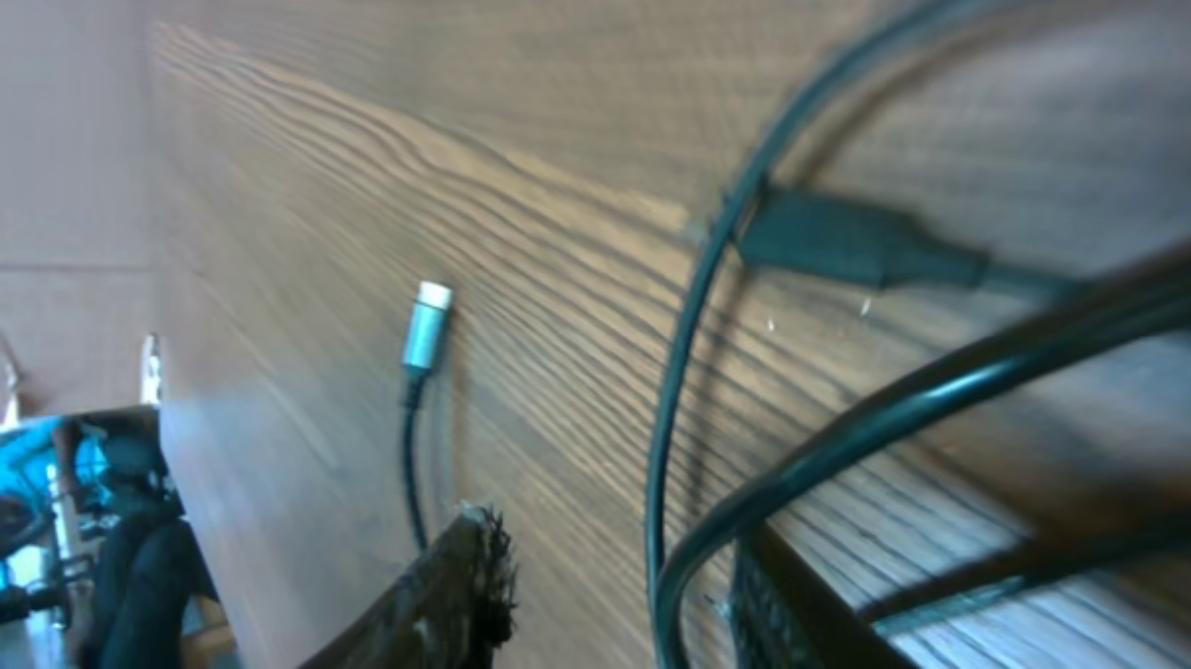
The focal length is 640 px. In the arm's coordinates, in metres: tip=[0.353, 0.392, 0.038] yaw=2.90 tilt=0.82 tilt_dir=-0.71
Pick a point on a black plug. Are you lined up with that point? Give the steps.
Black plug: at (851, 248)
Where the gripper would land if lowered vertically: (777, 475)
Offset right in the picture ≈ 0.013 m
Offset up in the picture ≈ 0.044 m
Picture right, in the arm's axes = (cos(yaw), sin(yaw)) = (cos(2.90), sin(2.90)) = (-0.971, 0.239)
Picture up, in the arm's axes = (-sin(yaw), cos(yaw)) = (-0.239, -0.971)
Move = offset right × picture right + offset up × picture up = 0.013 × (-0.971, 0.239) + 0.044 × (-0.239, -0.971) = (-0.023, -0.040) m
New position = tip + move = (0.353, 0.392) + (-0.023, -0.040) = (0.330, 0.352) m
Length of the move = √((-0.023)² + (-0.040)²) = 0.046 m
Lined up (within 0.02 m)? 0.046 ≥ 0.02, so no
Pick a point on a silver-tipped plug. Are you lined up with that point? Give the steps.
Silver-tipped plug: at (428, 327)
Where the gripper would land if lowered vertically: (777, 475)
Offset right in the picture ≈ -0.133 m
Offset up in the picture ≈ 0.018 m
Picture right, in the arm's axes = (cos(yaw), sin(yaw)) = (cos(2.90), sin(2.90)) = (-0.971, 0.239)
Picture up, in the arm's axes = (-sin(yaw), cos(yaw)) = (-0.239, -0.971)
Move = offset right × picture right + offset up × picture up = -0.133 × (-0.971, 0.239) + 0.018 × (-0.239, -0.971) = (0.125, -0.049) m
New position = tip + move = (0.353, 0.392) + (0.125, -0.049) = (0.478, 0.343) m
Length of the move = √(0.125² + (-0.049)²) = 0.134 m
Lined up (within 0.02 m)? 0.134 ≥ 0.02, so no
